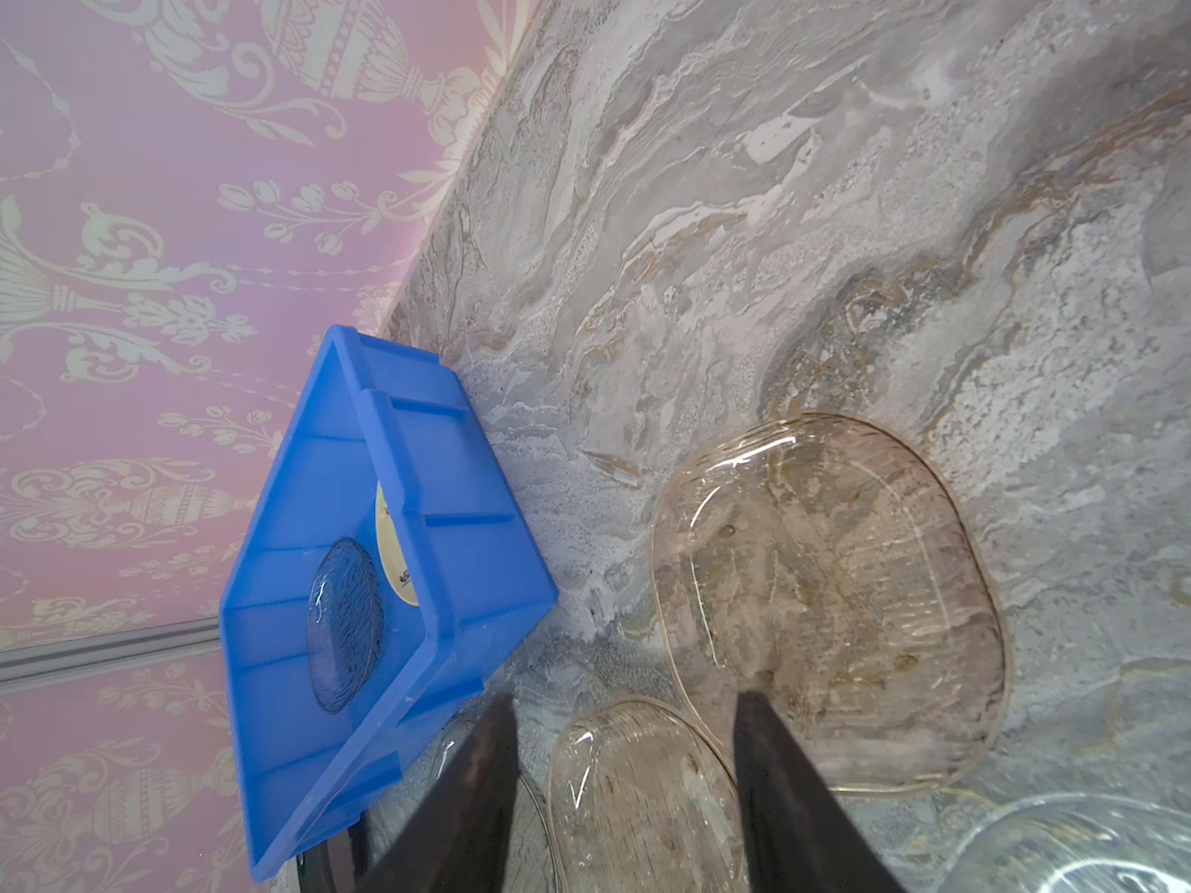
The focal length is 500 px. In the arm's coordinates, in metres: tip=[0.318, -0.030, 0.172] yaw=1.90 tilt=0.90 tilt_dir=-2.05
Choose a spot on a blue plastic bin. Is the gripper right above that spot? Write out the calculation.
Blue plastic bin: at (383, 423)
Spot straight below the gripper: (863, 598)
Gap right in the picture ~ -0.241 m
Gap up in the picture ~ 0.086 m
Picture right, in the arm's axes = (cos(yaw), sin(yaw)) = (cos(1.90), sin(1.90)) = (-0.323, 0.946)
Picture up, in the arm's axes = (-sin(yaw), cos(yaw)) = (-0.946, -0.323)
Move = gap right * picture right + gap up * picture up = -0.241 * (-0.323, 0.946) + 0.086 * (-0.946, -0.323) = (-0.004, -0.256) m
Target = tip + move = (0.318, -0.030) + (-0.004, -0.256) = (0.314, -0.286) m
Length of the move = sqrt((-0.004)**2 + (-0.256)**2) = 0.256 m
Lined up (within 0.02 m)? 0.256 >= 0.02, so no
